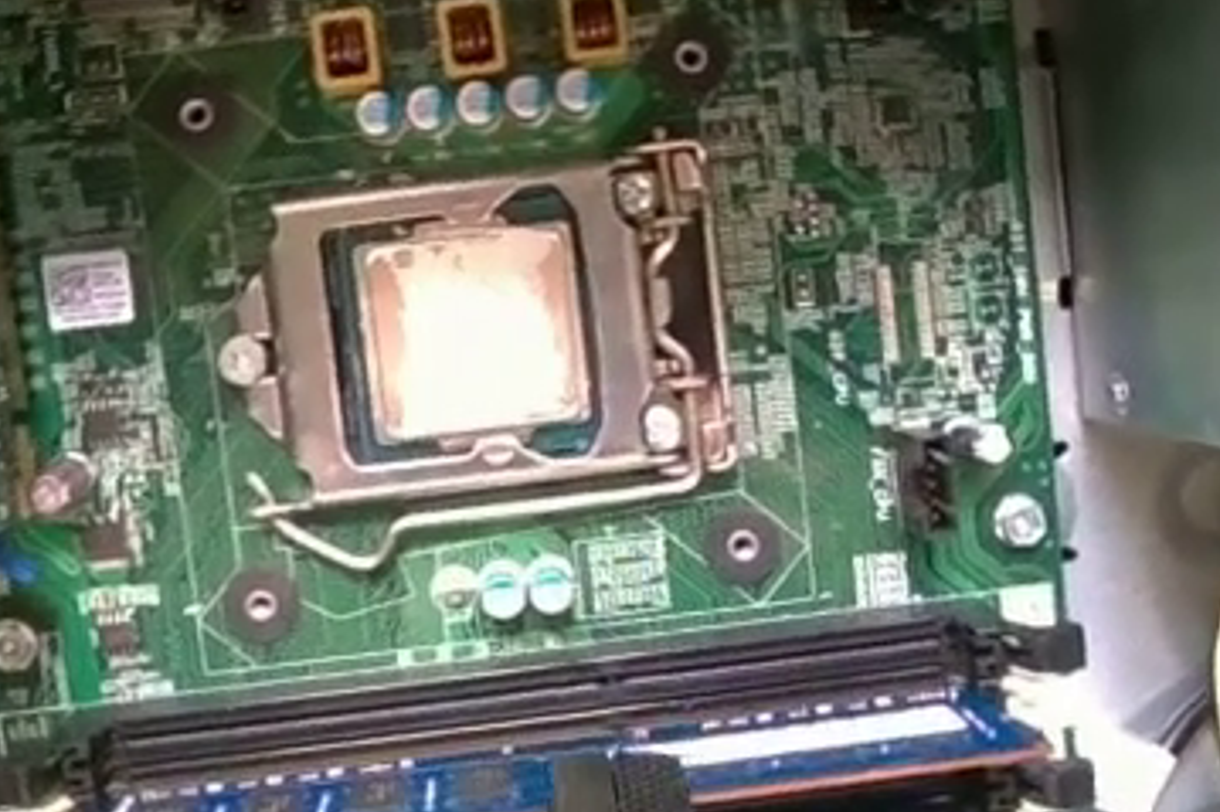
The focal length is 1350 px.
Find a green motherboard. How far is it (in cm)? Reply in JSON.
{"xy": [450, 239], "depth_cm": 19.9}
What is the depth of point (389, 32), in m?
0.201
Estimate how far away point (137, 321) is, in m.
0.204
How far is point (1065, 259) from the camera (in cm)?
21.3
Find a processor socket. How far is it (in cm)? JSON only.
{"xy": [480, 344], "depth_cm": 20.0}
